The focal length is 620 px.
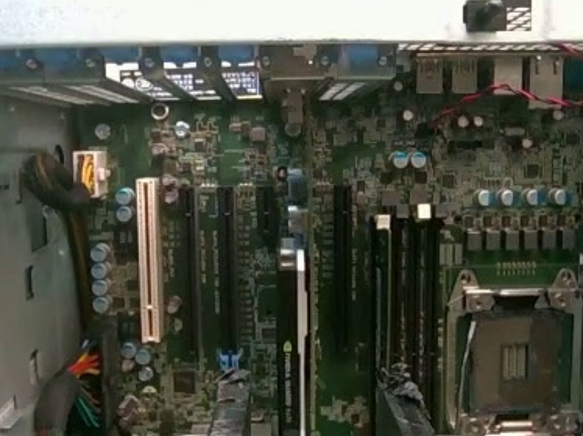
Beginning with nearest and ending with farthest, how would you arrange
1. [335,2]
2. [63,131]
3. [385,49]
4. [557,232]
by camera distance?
[335,2] < [385,49] < [63,131] < [557,232]

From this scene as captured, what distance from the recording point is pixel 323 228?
33.1 centimetres

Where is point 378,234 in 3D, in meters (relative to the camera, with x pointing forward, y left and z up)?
(0.321, -0.045, -0.008)

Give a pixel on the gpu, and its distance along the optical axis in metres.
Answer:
(292, 344), 0.265 metres

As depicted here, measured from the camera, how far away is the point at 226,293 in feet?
1.09

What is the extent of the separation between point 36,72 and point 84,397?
0.536 feet

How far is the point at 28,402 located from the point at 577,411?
0.943 ft

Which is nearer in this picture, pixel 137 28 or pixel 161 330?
pixel 137 28

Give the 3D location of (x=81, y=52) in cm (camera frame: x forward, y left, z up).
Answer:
(21.0, 7.2, 5.7)

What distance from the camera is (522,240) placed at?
0.33 metres

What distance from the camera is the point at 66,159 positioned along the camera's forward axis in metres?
0.32

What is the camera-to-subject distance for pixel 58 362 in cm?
30.0

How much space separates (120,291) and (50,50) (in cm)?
16.1

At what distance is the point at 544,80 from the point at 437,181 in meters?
0.07

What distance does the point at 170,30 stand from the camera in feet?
0.57

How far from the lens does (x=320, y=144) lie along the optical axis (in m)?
0.33

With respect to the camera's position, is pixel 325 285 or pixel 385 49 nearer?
pixel 385 49

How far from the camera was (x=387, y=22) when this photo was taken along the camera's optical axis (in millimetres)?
173

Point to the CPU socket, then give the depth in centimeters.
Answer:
(508, 362), 34.1 centimeters
